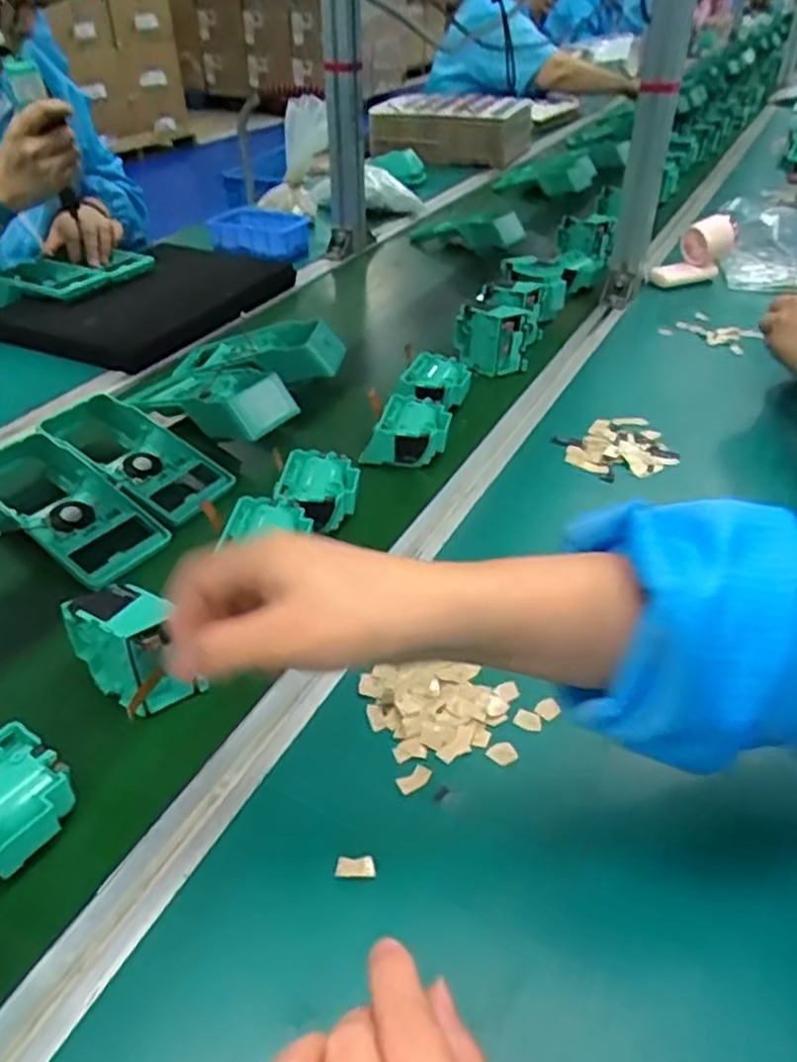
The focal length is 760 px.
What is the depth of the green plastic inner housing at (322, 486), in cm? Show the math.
Opposite edges: (280, 473), (355, 506)
Actual size ≈ 6.8 cm
Size in pixels = √((355 - 280)² + (506 - 473)²) = 82 px
Depth = focal length × actual size / size in pixels = 760 × 6.8 / 82 = 63.0 cm
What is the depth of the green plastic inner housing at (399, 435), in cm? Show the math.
Opposite edges: (359, 462), (451, 412)
Actual size ≈ 9.9 cm
Size in pixels = √((451 - 359)² + (462 - 412)²) = 105 px
Depth = focal length × actual size / size in pixels = 760 × 9.9 / 105 = 71.7 cm
